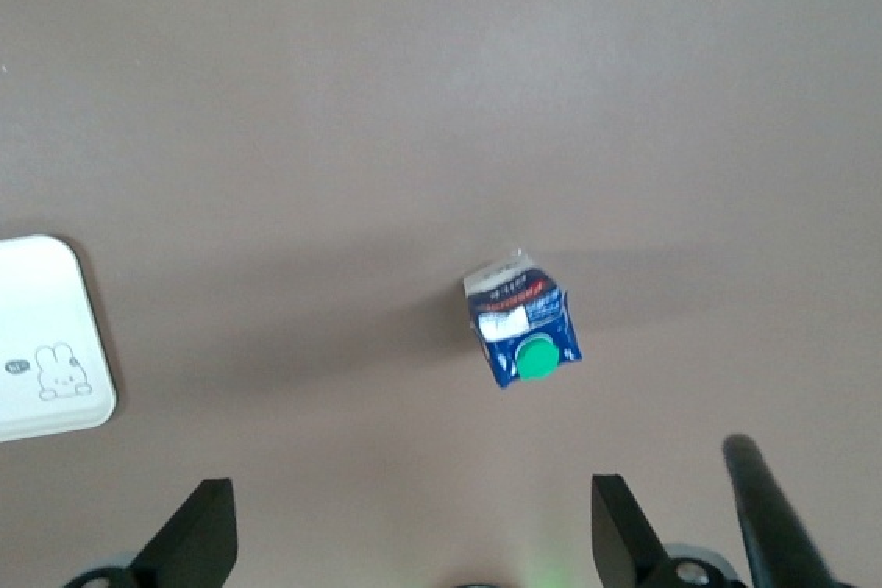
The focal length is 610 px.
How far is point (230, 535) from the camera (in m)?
0.15
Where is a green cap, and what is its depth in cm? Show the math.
Location: (536, 357)
Opposite edges: (537, 334), (537, 379)
Size in the image = 379 - 334 = 45 px
Real size: about 3.5 cm
Distance from the camera = focal length * real size / size in the image = 610 * 3.5 / 45 = 47.4 cm
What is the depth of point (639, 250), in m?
0.65
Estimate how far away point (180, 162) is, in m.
0.62
